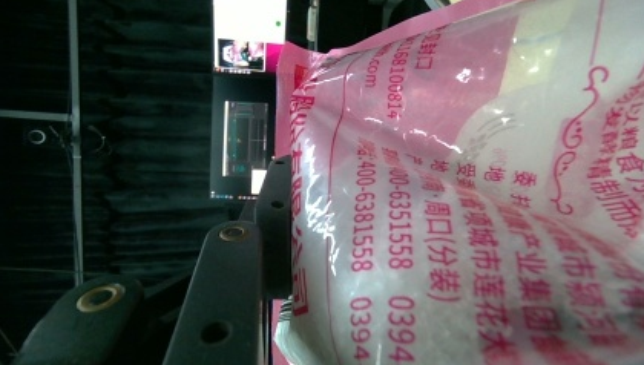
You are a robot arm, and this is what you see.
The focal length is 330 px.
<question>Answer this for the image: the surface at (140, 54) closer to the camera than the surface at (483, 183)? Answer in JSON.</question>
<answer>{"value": false}</answer>
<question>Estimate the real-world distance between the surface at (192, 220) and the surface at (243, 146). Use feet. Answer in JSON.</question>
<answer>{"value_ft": 2.3}</answer>
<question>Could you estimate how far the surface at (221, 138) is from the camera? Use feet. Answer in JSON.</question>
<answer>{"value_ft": 5.7}</answer>
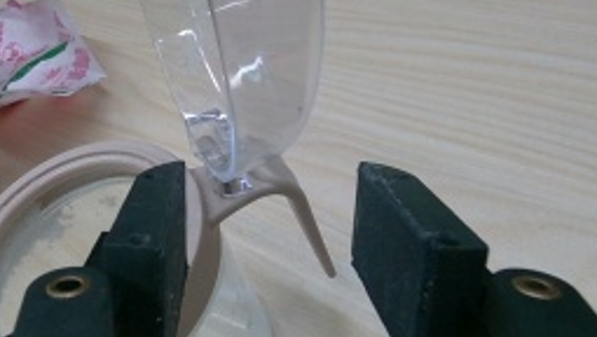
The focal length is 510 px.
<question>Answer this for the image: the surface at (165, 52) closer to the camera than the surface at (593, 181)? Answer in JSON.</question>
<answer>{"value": true}</answer>
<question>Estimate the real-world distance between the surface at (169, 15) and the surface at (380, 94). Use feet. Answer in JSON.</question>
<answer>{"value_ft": 0.6}</answer>
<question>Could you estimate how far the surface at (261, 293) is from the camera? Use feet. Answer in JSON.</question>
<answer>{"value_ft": 0.7}</answer>
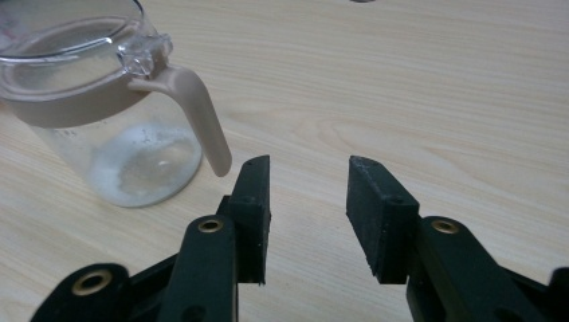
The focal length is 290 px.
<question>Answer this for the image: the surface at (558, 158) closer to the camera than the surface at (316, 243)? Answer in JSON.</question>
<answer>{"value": false}</answer>
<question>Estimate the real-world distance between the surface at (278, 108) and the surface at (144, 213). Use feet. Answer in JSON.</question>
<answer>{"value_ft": 0.4}</answer>
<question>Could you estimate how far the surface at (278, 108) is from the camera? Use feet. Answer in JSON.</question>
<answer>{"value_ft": 0.8}</answer>
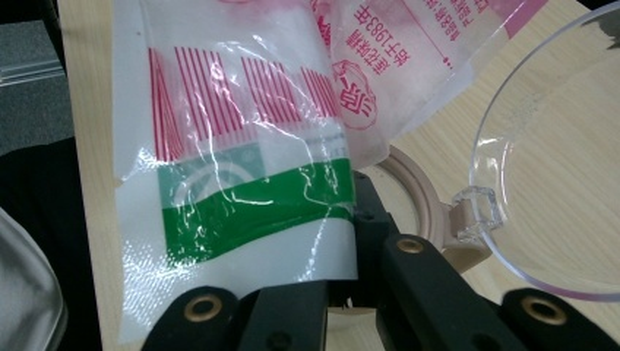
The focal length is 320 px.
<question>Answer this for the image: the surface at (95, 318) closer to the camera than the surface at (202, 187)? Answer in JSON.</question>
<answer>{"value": false}</answer>
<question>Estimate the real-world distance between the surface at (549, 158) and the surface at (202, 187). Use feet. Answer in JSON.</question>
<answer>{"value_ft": 1.0}</answer>
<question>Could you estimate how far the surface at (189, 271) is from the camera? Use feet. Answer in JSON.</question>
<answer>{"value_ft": 0.2}</answer>
